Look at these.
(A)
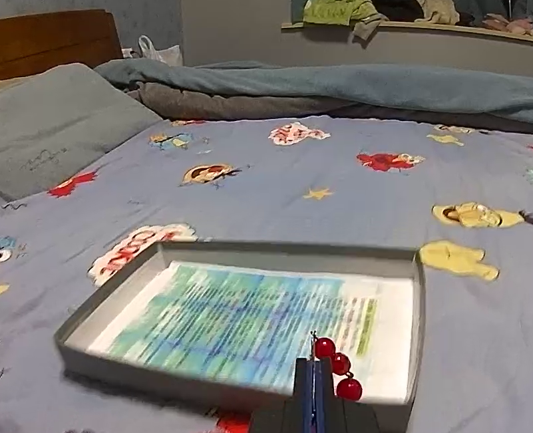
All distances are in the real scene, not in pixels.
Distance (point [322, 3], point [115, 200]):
191 cm.
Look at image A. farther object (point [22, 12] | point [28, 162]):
Point [22, 12].
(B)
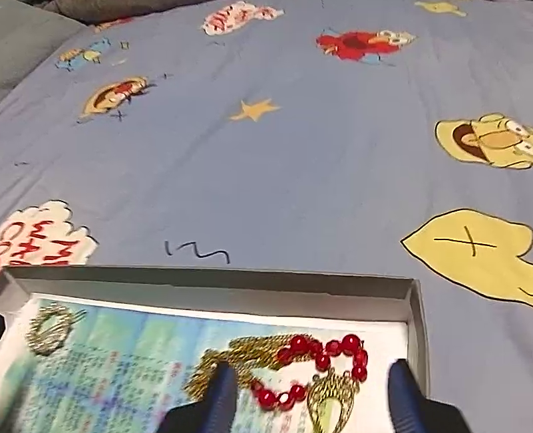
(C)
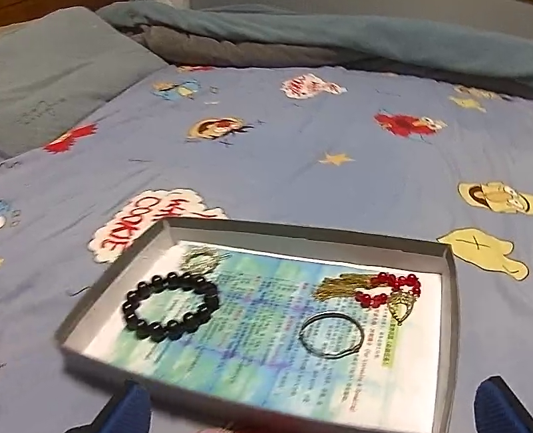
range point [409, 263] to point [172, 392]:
23 cm.
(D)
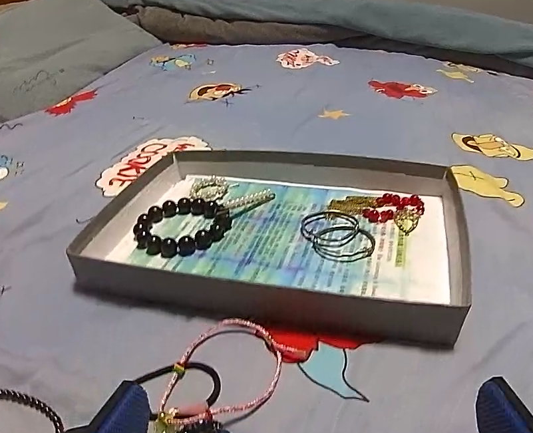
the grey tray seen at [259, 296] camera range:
25 cm.
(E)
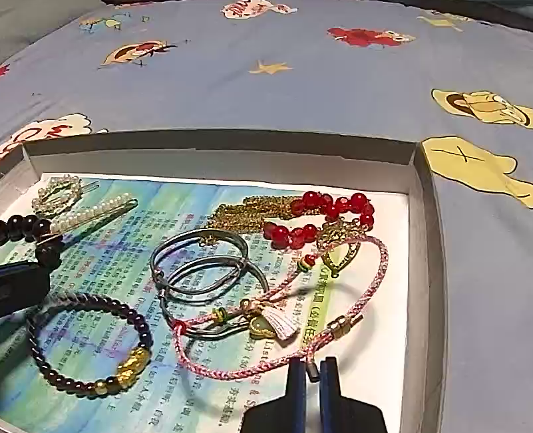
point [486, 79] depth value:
41 cm.
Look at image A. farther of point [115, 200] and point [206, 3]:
Point [206, 3].
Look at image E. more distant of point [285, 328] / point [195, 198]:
Point [195, 198].
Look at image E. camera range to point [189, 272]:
20 cm.
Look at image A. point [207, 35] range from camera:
239 cm.
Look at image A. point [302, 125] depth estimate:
106 cm.
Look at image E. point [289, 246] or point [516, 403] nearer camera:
Point [516, 403].
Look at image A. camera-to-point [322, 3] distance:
209 cm.
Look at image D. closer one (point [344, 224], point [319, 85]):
Point [344, 224].
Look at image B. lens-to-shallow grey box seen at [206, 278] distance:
21 cm.
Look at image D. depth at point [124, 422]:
9 cm.
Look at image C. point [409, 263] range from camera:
36 cm.
